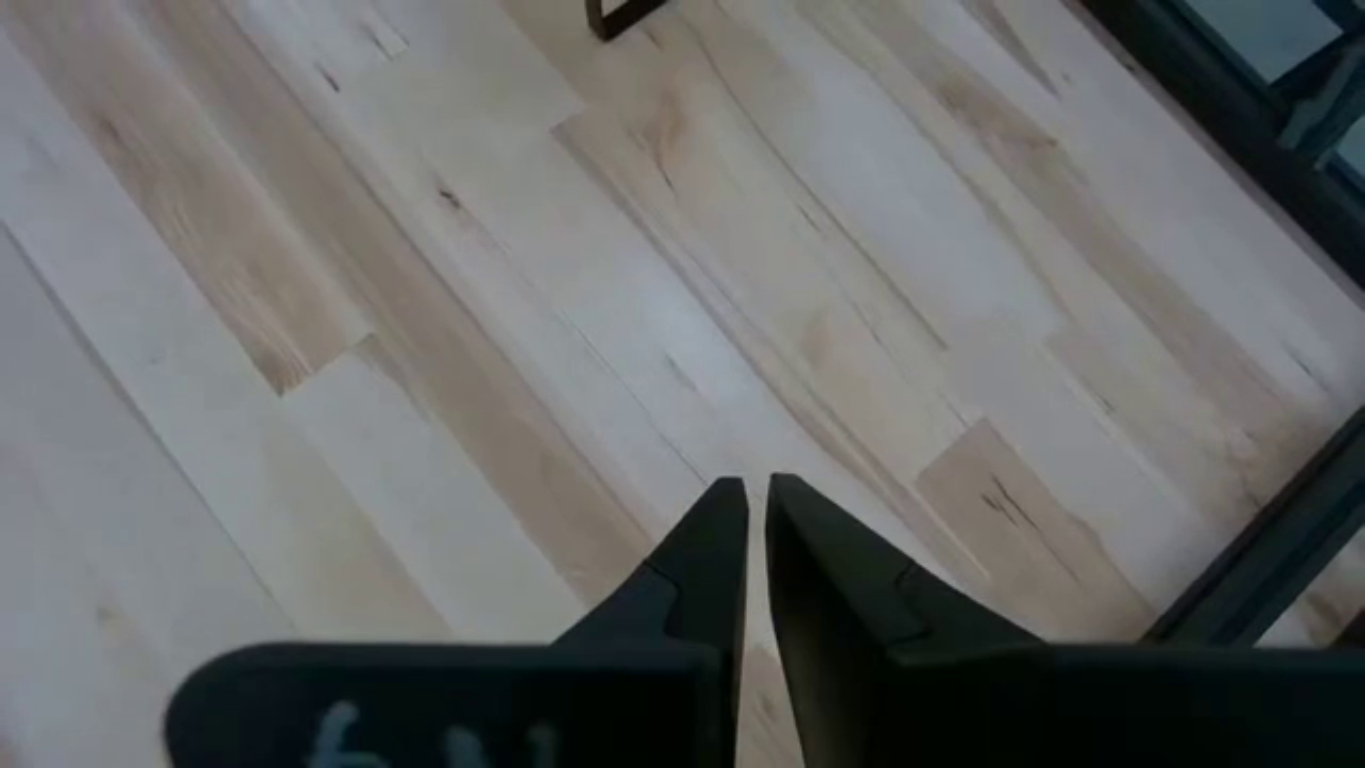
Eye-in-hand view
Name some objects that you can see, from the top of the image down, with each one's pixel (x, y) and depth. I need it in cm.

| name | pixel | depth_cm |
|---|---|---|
| black metal frame | [1282, 133] | 30.8 |
| black metal bracket | [1297, 534] | 27.0 |

